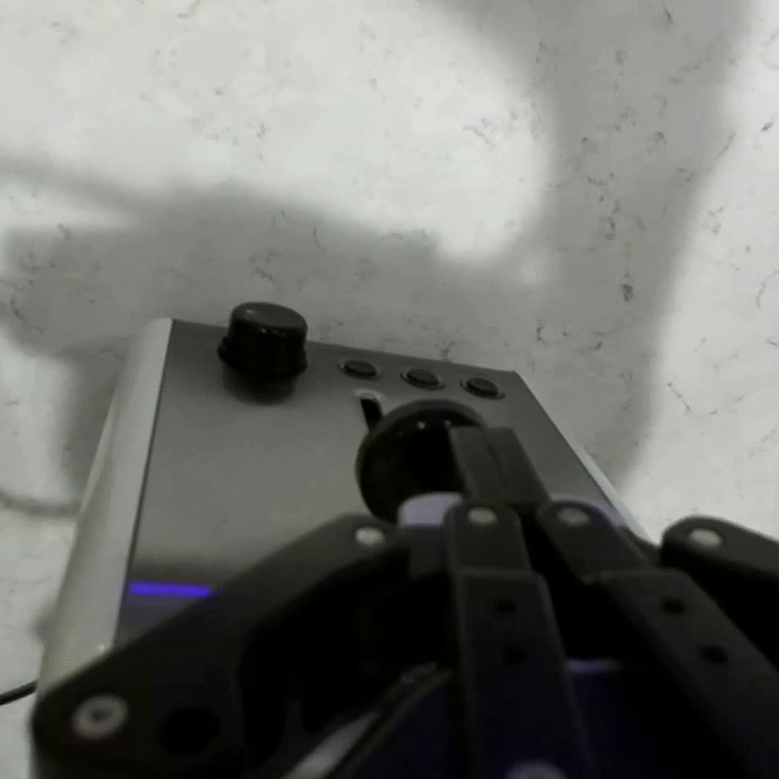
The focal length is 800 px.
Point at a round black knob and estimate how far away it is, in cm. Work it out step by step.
Position in the image: (265, 340)
Opposite edges: (221, 341), (304, 344)
Apparent size = √((304 − 221)² + (344 − 341)²) = 83 px
Real size ≈ 2.7 cm
Distance from the camera = focal length × real size / apparent size = 800 × 2.7 / 83 = 26.0 cm
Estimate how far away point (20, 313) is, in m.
0.299
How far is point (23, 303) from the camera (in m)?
0.297
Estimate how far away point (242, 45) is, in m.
0.266
